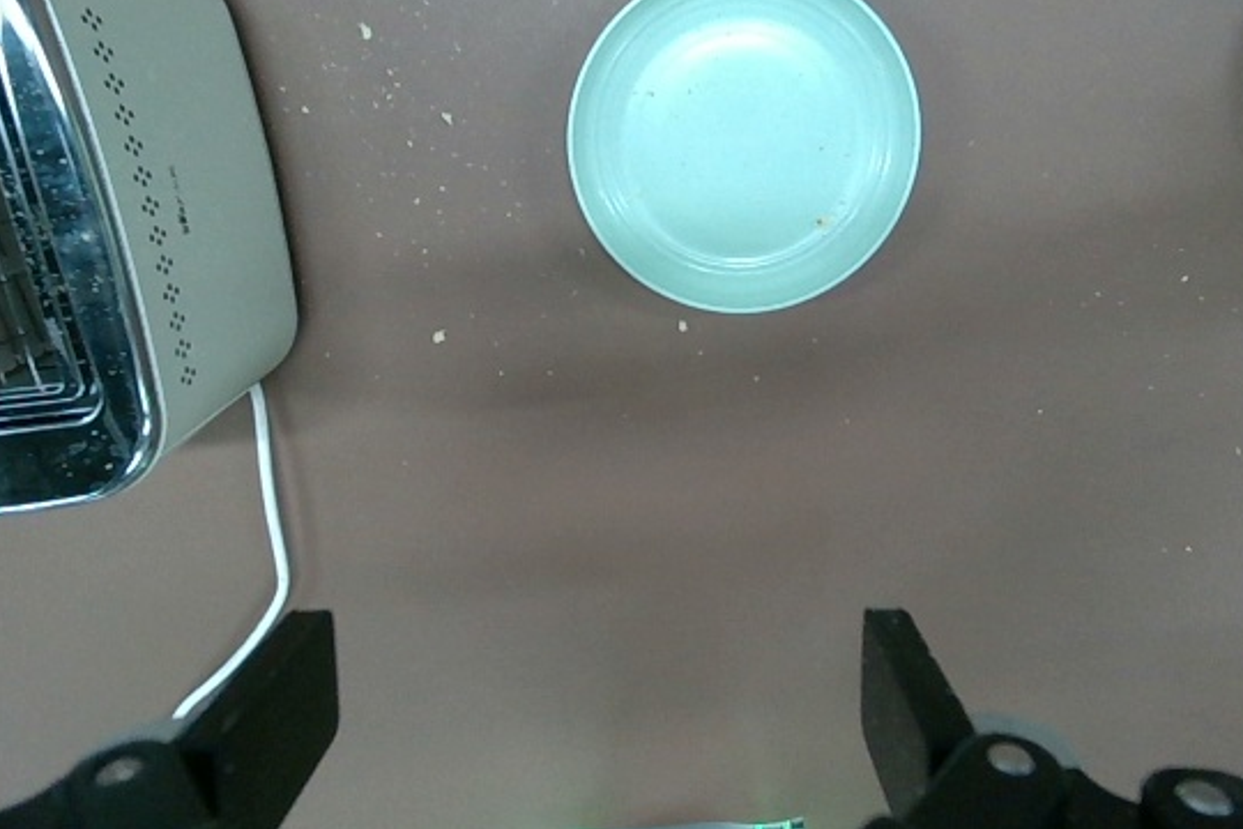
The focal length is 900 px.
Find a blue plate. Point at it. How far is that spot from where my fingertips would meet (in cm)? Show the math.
Where the fingertips would meet: at (602, 627), depth ≈ 16.4 cm
Blue plate: at (746, 125), depth ≈ 51.8 cm
Forward = object depth - fingertip depth = 51.8 - 16.4 = 35.4 cm
Right of the fingertips ≈ 6.1 cm
Down from the fingertips ≈ -15.8 cm
Straight-line distance = √(forward² + right² + down²) = √(35.4² + 6.1² + (-15.8)²) = 39.2 cm
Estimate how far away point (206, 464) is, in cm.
57.8
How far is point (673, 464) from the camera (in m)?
0.579
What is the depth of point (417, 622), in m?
0.610
